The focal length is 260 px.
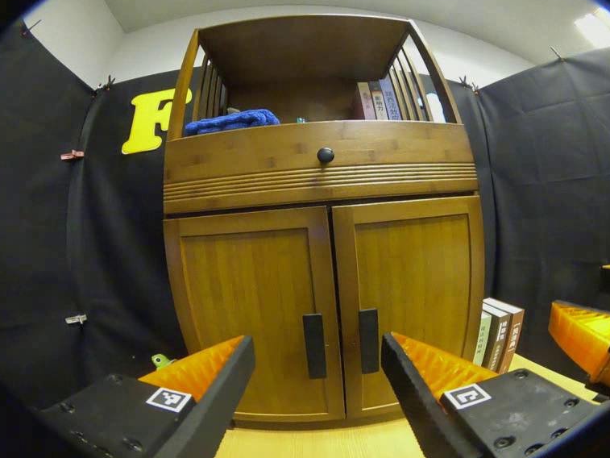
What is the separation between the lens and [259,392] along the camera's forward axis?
402 mm

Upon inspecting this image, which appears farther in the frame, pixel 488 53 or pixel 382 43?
pixel 488 53

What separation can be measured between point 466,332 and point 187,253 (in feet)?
1.777

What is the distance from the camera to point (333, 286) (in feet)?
1.304

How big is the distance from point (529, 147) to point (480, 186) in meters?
0.345

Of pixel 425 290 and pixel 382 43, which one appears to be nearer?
pixel 425 290

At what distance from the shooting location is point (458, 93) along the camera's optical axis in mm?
977

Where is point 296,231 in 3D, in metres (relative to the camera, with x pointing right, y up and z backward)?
(-0.013, -0.004, -0.399)

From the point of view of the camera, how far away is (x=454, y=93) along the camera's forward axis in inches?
38.43

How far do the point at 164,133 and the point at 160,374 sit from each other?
3.222 feet

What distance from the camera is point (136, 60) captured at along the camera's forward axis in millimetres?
854

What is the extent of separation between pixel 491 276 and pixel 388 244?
992mm

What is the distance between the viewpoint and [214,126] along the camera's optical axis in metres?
0.447

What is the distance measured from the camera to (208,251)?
1.306 ft

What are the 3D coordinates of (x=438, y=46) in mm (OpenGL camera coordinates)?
(784, 1218, -995)

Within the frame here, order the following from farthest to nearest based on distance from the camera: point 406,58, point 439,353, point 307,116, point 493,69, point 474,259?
point 493,69 → point 307,116 → point 406,58 → point 474,259 → point 439,353

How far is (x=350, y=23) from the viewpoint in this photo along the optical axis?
1.513 feet

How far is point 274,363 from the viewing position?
40.1 cm

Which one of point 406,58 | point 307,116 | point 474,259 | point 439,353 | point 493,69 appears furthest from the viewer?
point 493,69

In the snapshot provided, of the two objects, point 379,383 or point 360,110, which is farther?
point 360,110

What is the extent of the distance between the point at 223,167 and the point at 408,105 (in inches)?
21.41

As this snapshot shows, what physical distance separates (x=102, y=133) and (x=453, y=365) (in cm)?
124.7

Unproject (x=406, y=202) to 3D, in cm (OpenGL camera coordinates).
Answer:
(16.4, 4.7, -39.3)
